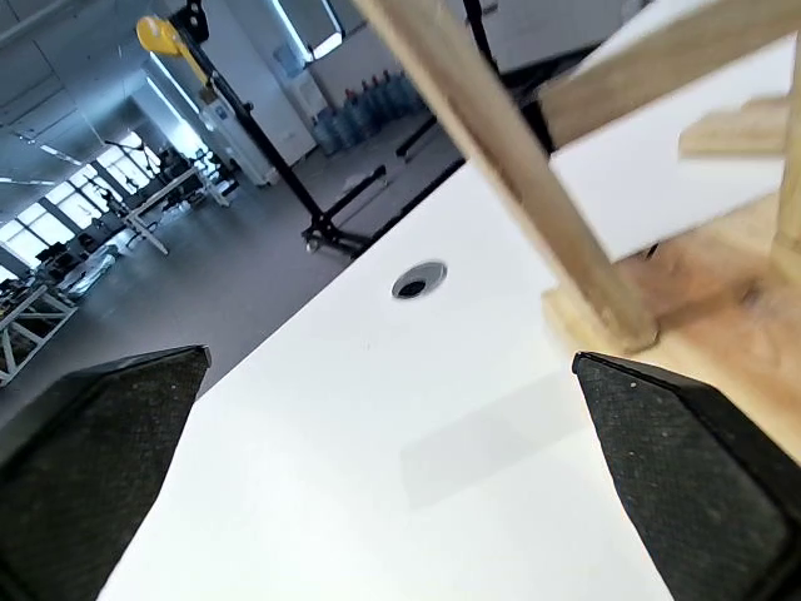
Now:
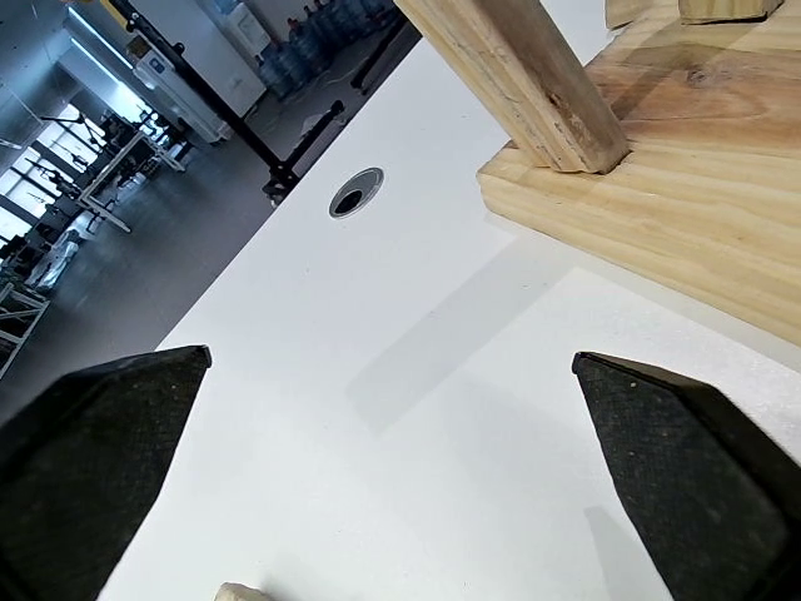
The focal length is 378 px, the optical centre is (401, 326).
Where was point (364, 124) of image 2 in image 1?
[427, 216]
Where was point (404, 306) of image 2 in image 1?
[466, 404]
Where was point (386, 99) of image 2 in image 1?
[449, 198]
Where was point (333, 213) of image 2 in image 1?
[395, 295]
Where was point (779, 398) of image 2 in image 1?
out of view
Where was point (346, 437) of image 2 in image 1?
[406, 528]
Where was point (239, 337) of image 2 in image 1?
[296, 400]
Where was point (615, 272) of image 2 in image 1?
hidden
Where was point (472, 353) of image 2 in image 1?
[535, 468]
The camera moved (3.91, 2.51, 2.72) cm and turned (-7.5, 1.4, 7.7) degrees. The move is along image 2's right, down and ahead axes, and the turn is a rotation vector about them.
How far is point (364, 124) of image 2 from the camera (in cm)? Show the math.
Same point in image 1: (427, 216)
Lens distortion: small
Without the rotation = (427, 216) rotated by (7.5, -1.4, -7.7) degrees = (400, 158)
Disparity in x = 400 − 364 = 36 px
Pixels from centre = 400 − 401 = -1 px
Depth = (focal length × move right − pixels from centre × move ahead) ÷ disparity = (378 × 3.91 − (-1) × 2.72) ÷ 36 = (1477.98 − (-2.72)) ÷ 36 = 1480.7 ÷ 36 = 41.1 cm
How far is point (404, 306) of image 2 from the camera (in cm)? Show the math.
Same point in image 1: (466, 404)
Lens distortion: small
Without the rotation = (466, 404) rotated by (7.5, -1.4, -7.7) degrees = (462, 345)
Disparity in x = 462 − 404 = 58 px
Pixels from centre = 462 − 401 = 61 px
Depth = (focal length × move right − pixels from centre × move ahead) ÷ disparity = (378 × 3.91 − 61 × 2.72) ÷ 58 = (1477.98 − 165.92) ÷ 58 = 1312.06 ÷ 58 = 22.6 cm
